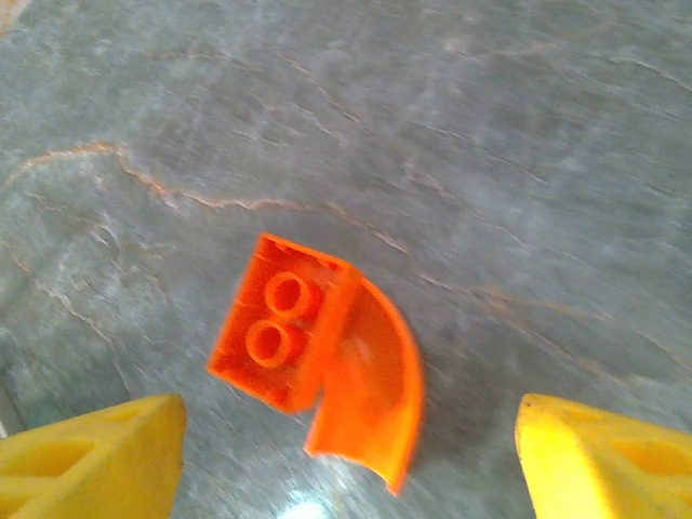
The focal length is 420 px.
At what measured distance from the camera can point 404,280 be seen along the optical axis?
0.16 meters

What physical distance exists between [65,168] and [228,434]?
170 millimetres

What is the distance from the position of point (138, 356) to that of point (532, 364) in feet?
0.53

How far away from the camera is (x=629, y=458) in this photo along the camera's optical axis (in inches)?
2.81

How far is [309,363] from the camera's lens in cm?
12.8

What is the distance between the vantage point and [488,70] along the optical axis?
167 millimetres

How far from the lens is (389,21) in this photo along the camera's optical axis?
0.18 metres

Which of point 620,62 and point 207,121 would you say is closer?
point 620,62

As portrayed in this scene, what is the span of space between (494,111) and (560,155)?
3.0 cm

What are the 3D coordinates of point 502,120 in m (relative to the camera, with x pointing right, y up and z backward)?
(0.058, 0.052, -0.161)

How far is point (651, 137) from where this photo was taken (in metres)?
0.14

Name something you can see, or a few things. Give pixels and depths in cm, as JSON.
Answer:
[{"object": "orange plastic arched brick", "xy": [314, 347], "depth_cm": 12.8}, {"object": "grey marbled table", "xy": [487, 162], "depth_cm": 15.9}]

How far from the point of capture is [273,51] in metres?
0.20

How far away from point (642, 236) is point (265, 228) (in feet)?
0.46

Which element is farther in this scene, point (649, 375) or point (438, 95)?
point (438, 95)

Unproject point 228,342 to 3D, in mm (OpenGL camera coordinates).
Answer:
(-39, -28, -135)

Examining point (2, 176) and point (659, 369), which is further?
point (2, 176)

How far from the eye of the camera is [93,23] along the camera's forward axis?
246mm
